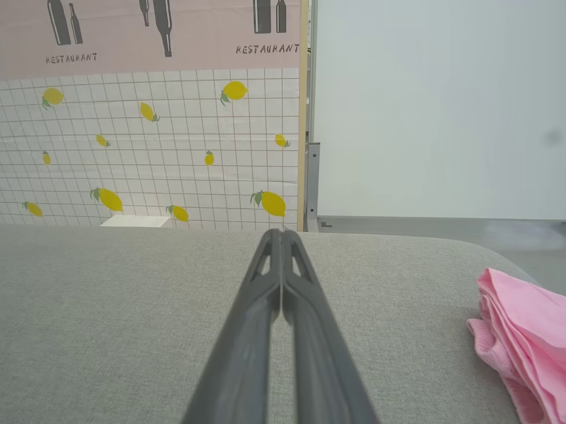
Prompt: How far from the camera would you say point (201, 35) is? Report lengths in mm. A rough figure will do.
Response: 775 millimetres, roughly.

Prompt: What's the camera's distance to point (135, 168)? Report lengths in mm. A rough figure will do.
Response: Point (135, 168) sits about 952 millimetres away.

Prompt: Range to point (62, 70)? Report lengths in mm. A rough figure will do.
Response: It's about 835 millimetres away.

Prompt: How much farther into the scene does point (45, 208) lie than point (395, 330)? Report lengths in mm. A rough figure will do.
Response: Around 776 millimetres, I think.

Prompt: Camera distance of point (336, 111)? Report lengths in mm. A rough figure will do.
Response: Roughly 954 millimetres.

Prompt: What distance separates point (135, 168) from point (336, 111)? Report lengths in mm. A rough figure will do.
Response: Estimated: 692 millimetres.

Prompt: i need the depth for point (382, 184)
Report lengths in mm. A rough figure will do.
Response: It's about 1052 millimetres away.

